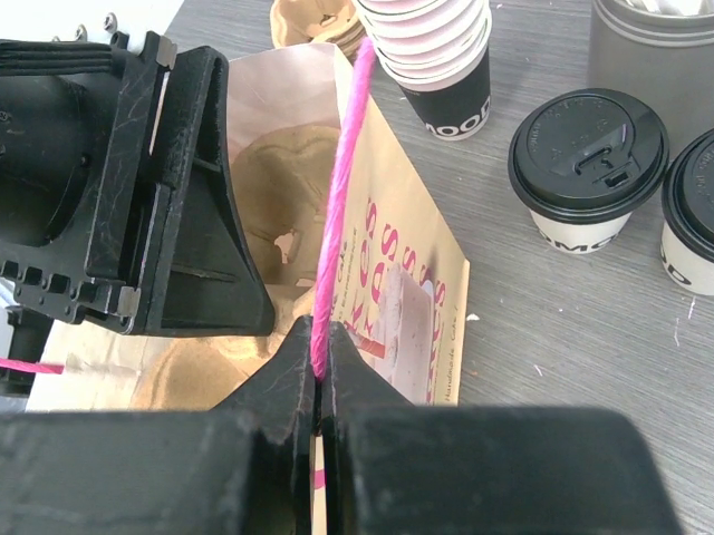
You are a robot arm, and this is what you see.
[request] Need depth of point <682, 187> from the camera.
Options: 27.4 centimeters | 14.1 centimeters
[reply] 27.4 centimeters
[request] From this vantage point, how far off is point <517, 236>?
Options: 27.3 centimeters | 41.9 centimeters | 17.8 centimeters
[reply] 41.9 centimeters
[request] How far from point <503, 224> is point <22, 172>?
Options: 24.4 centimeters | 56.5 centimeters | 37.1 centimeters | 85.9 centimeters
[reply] 37.1 centimeters
